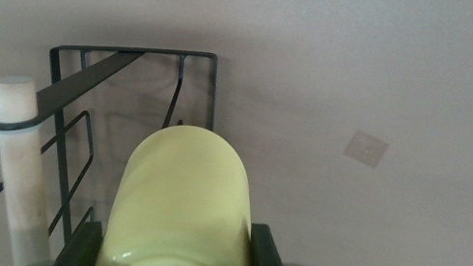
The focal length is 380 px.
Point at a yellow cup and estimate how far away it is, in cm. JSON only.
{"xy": [177, 220], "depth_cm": 12.6}
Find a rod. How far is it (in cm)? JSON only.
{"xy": [22, 162], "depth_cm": 13.4}
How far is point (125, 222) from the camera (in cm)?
13.1
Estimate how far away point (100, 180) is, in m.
0.33
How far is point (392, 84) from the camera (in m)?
0.29
